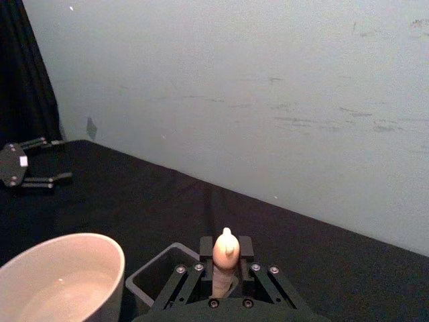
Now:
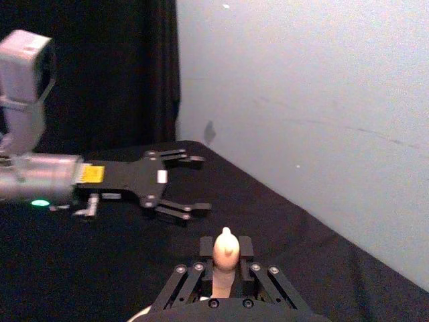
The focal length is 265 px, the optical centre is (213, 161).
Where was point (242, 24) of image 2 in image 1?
[91, 24]
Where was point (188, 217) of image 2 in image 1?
[53, 185]
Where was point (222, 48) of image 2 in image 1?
[80, 48]
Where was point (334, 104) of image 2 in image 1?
[172, 81]
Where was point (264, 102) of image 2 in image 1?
[126, 90]
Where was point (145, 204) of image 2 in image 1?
[10, 183]
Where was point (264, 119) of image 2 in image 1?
[130, 104]
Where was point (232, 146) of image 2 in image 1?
[112, 135]
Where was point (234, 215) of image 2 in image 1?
[117, 188]
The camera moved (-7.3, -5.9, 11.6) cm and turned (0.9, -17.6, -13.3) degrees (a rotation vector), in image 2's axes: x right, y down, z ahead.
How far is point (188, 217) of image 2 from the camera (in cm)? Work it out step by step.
Match in image 1: (53, 185)
Lens distortion: small
Corrected for the turn = (53, 185) rotated by (-0.9, 17.6, 13.3) degrees = (147, 162)
Disparity in y = 162 - 217 = -55 px
Pixels from centre = 162 - 161 = 1 px
Depth = (focal length × move down - pixels from centre × move ahead) / disparity = (265 × (-5.9) - 1 × 11.6) / (-55) = (-1563.5 - 11.6) / (-55) = -1575.1 / (-55) = 28.6 cm
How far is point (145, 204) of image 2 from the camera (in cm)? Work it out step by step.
Match in image 1: (10, 183)
Lens distortion: small
Corrected for the turn = (10, 183) rotated by (-0.9, 17.6, 13.3) degrees = (117, 152)
Disparity in y = 152 - 204 = -52 px
Pixels from centre = 152 - 161 = -9 px
Depth = (focal length × move down - pixels from centre × move ahead) / disparity = (265 × (-5.9) - (-9) × 11.6) / (-52) = (-1563.5 - (-104.4)) / (-52) = -1459.1 / (-52) = 28.1 cm
